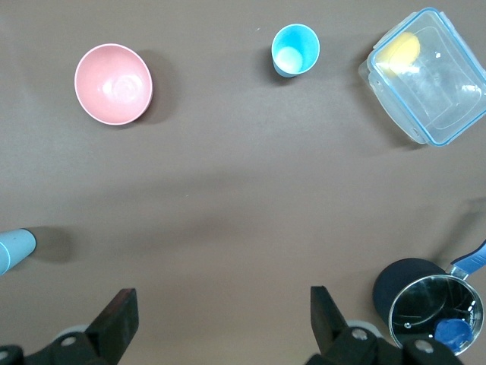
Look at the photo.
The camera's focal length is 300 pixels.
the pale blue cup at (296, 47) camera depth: 20.7 inches
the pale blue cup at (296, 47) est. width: 3.3 inches
